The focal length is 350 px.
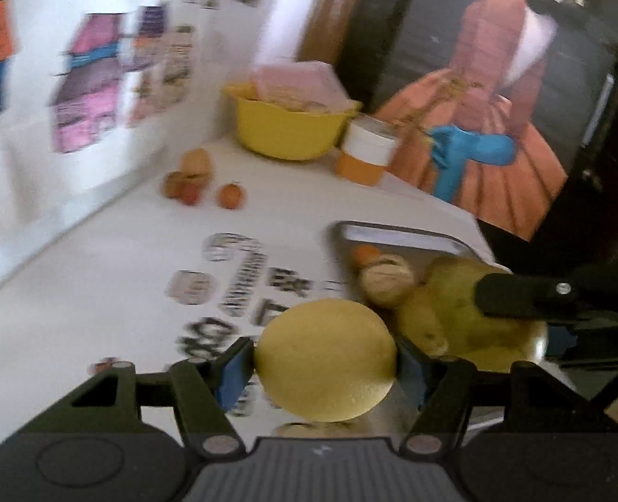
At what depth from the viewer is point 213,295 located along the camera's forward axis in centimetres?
25.9

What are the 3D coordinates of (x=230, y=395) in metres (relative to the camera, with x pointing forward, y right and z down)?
(0.103, -0.026, 0.046)

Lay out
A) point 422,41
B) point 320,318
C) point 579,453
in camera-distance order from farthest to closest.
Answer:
point 422,41 > point 320,318 > point 579,453

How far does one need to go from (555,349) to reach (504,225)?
872mm

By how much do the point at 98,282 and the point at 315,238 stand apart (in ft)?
0.74

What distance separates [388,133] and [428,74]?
387 mm

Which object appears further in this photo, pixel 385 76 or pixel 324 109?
pixel 385 76

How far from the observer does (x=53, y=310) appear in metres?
0.19

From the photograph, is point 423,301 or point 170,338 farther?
point 423,301

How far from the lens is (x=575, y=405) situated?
58 mm

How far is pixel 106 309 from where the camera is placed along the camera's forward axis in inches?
8.28

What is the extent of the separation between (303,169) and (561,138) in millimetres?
749

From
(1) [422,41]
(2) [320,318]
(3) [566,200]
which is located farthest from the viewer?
(3) [566,200]

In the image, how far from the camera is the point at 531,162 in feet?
2.57

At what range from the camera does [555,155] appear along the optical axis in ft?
2.48

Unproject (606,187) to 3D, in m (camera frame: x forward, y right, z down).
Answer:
(0.700, 0.841, -0.188)

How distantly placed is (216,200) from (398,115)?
607 mm

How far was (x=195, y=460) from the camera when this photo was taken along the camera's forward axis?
0.170ft

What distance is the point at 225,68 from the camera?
46.7 cm

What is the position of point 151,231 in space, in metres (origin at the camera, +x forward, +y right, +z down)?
(0.299, -0.147, -0.018)

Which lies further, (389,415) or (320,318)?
(389,415)

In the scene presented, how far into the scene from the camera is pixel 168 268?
268mm

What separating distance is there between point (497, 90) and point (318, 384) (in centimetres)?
88.5
